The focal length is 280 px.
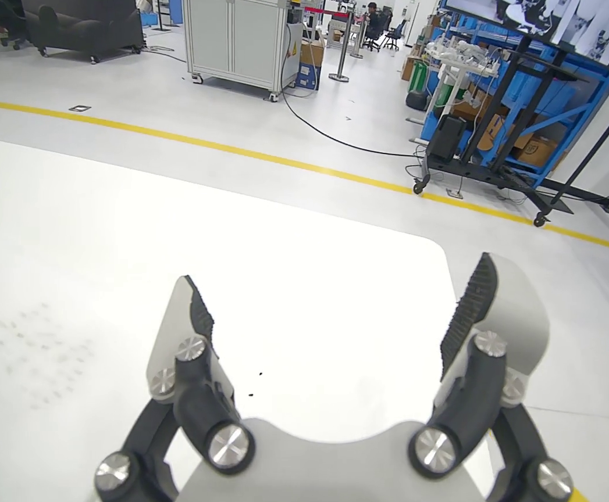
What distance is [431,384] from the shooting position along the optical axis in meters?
0.26

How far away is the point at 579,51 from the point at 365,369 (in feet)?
7.17

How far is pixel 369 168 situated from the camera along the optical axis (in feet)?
7.09

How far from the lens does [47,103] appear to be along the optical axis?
2.21 meters

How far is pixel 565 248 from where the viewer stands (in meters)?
1.74

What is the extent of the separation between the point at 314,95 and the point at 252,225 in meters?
3.46

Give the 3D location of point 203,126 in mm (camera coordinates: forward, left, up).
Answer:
(2277, 801, 1000)

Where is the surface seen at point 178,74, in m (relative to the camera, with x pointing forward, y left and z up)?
(3.153, 1.403, 1.981)

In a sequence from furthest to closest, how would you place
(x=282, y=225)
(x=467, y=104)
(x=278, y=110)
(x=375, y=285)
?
(x=278, y=110)
(x=467, y=104)
(x=282, y=225)
(x=375, y=285)

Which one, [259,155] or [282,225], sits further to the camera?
[259,155]

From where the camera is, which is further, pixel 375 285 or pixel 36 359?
pixel 375 285

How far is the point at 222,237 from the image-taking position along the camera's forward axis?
36.3 centimetres

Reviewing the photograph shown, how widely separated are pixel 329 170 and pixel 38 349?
6.521ft

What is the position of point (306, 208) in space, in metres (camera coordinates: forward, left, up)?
(1.678, -0.021, 0.255)

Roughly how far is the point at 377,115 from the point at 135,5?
3.15m

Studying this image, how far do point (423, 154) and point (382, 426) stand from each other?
2750mm

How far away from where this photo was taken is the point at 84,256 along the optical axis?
31.3 centimetres

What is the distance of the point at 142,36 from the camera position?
349.3 cm

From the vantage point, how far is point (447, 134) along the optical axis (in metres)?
1.93

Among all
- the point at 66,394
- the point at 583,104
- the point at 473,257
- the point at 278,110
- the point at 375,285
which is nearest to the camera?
the point at 66,394

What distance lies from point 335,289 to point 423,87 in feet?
16.44

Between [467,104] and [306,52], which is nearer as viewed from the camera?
[467,104]

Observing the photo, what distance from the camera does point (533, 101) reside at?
170.3cm
